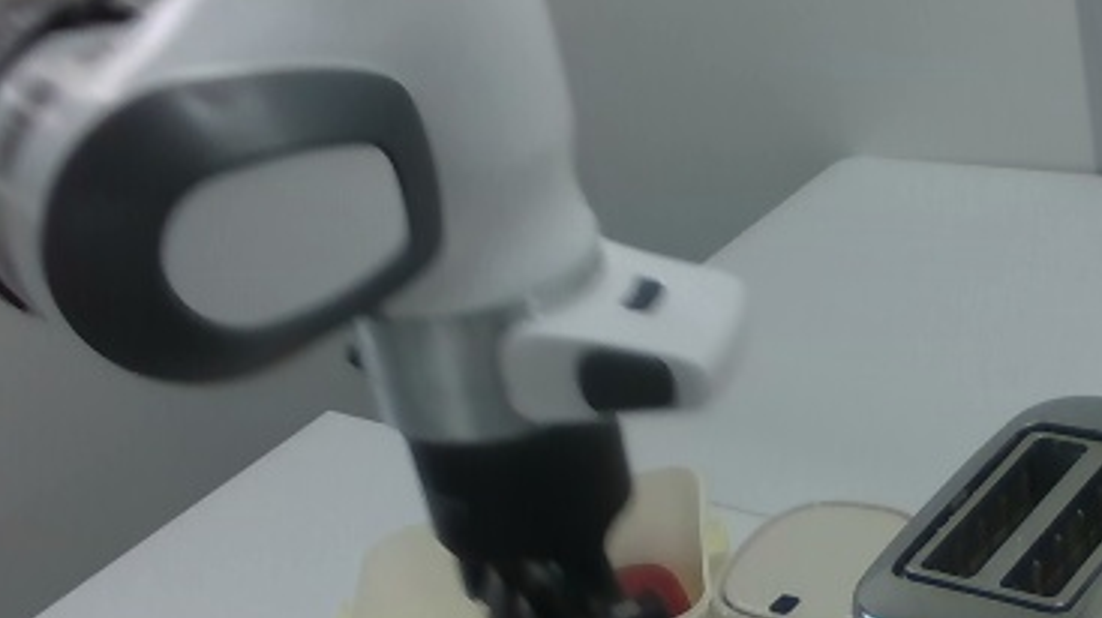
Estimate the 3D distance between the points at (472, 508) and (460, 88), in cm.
14.9
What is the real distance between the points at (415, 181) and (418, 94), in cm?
2.5
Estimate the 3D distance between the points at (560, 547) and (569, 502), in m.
0.017
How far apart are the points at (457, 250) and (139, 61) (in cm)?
10.8
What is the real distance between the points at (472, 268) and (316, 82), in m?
0.080
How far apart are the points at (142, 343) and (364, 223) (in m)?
0.069
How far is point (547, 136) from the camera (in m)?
0.566
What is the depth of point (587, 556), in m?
0.636
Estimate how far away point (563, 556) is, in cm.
63.1
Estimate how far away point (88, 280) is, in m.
0.491
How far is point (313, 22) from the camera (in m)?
0.510
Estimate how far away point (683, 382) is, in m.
0.581
